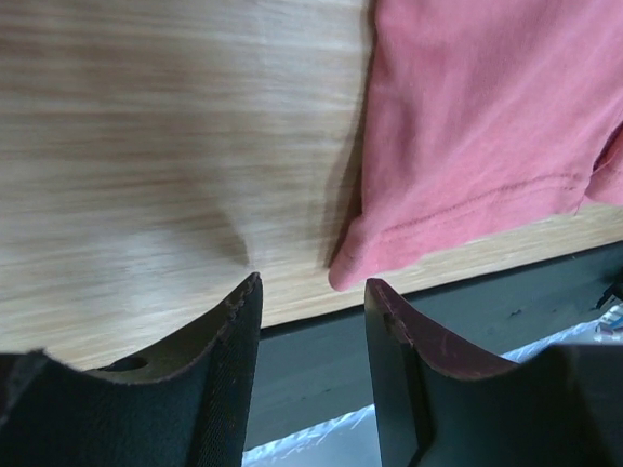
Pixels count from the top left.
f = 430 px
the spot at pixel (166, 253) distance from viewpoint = 0.13 meters
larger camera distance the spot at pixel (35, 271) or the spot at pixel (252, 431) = The spot at pixel (252, 431)
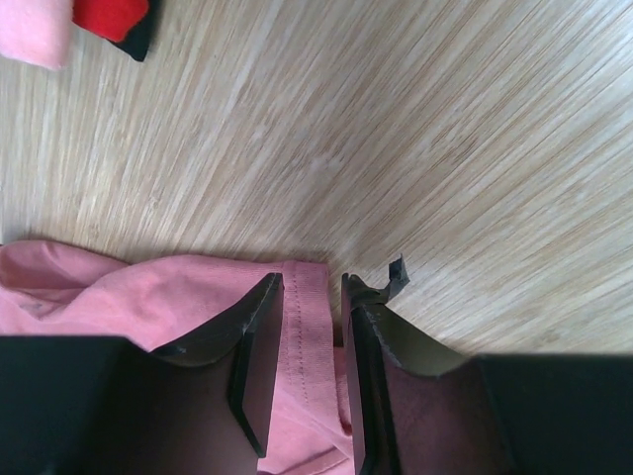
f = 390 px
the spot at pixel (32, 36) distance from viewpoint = 0.10 meters
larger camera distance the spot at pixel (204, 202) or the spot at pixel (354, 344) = The spot at pixel (204, 202)
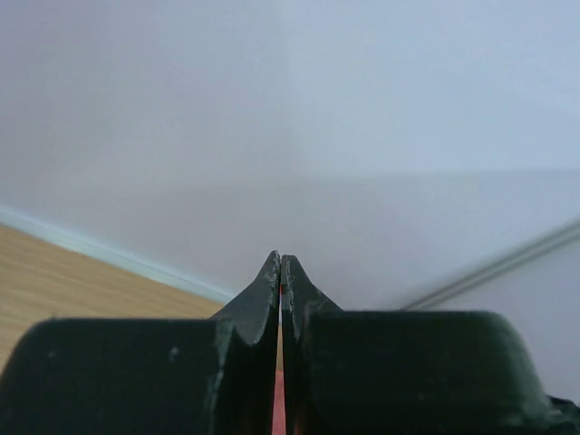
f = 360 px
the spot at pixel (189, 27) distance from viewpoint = 0.44 meters
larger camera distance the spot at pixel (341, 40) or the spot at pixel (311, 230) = The spot at pixel (311, 230)
